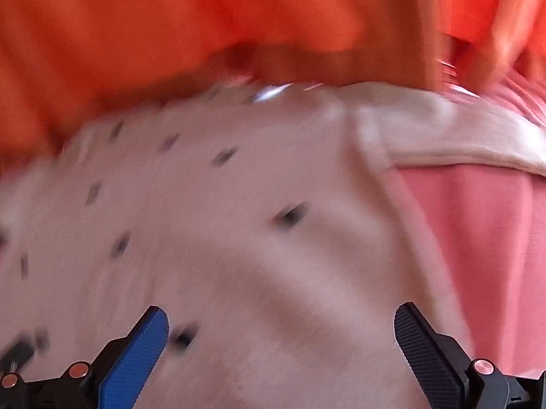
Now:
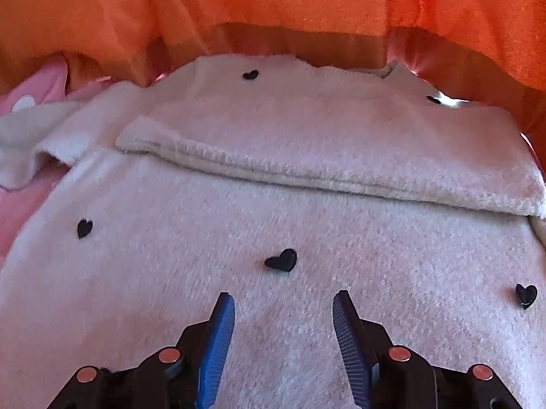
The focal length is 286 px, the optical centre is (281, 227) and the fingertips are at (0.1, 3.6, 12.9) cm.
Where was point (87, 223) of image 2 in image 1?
[25, 265]
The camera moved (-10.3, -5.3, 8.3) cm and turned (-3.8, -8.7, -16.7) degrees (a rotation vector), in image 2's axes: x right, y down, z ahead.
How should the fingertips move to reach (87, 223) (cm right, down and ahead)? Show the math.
In image 1: (25, 265)
Lens distortion: too large to triangulate
Estimated depth ≈ 18.1 cm
Right of the camera ≈ -14.8 cm
Down from the camera ≈ -0.3 cm
From the fingertips = (right, down, depth) - fingertips = (-14.8, -0.3, 18.1) - (0.1, 3.6, 12.9) = (-14.9, -3.9, 5.2) cm
Between the fingers? no
